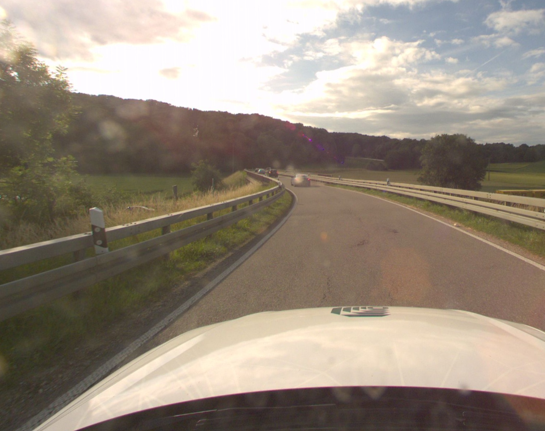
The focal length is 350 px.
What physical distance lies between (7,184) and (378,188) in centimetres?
1849

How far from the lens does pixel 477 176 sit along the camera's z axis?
4670cm

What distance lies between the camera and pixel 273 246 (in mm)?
8139

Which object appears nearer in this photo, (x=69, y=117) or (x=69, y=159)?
(x=69, y=117)

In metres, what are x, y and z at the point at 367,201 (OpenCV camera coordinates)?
(5.25, -0.69, 18.43)

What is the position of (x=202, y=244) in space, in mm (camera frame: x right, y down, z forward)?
(-1337, 575, 7988)

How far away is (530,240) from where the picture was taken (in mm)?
6119

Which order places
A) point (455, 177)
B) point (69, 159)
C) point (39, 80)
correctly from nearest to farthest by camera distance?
point (39, 80), point (69, 159), point (455, 177)

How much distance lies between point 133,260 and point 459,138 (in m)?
51.0

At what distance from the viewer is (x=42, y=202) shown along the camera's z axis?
42.5 feet

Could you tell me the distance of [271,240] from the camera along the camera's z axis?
29.2 ft

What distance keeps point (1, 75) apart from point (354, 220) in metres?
10.00

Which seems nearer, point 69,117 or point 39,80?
point 39,80

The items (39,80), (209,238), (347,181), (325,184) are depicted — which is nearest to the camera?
(209,238)

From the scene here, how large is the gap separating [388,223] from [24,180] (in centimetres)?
1160

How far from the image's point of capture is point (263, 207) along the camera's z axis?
12.9 m

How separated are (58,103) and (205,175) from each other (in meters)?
72.4

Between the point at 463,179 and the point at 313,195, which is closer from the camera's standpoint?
the point at 313,195

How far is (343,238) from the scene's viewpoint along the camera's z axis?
8404mm

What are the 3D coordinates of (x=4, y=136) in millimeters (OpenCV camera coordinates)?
(-6961, -2198, 11273)

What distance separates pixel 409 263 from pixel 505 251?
1920 millimetres

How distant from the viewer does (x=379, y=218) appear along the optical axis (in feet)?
37.9

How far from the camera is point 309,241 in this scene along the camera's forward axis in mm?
8334
